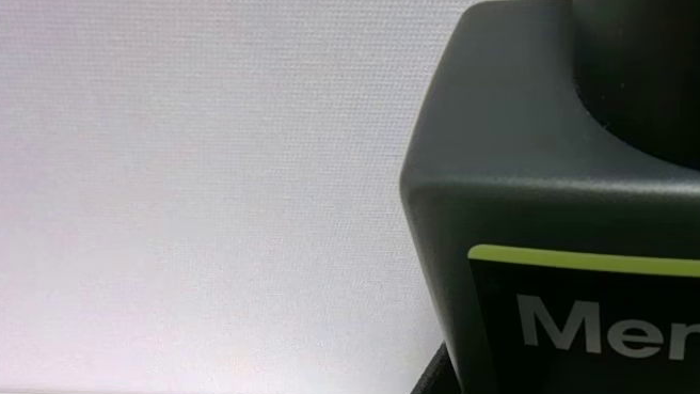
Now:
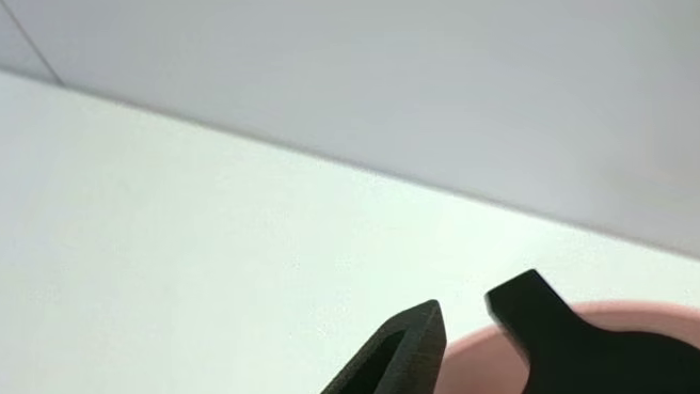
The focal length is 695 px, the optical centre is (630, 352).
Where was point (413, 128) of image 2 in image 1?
out of view
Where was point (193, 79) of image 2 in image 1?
out of view
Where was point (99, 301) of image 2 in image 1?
out of view
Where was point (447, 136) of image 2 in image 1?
out of view
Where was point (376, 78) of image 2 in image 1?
out of view
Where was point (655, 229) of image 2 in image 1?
out of view
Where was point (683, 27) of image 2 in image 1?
out of view
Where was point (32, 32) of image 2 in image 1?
out of view
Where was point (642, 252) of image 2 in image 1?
out of view
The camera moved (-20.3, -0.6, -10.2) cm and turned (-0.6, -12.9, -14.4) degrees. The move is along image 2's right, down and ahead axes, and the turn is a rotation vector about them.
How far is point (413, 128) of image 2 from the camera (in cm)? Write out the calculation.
Match in image 1: out of view, so can't triangulate
Depth: about 32.1 cm
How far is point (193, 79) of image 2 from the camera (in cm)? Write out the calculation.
Match in image 1: out of view, so can't triangulate
Depth: about 35.3 cm
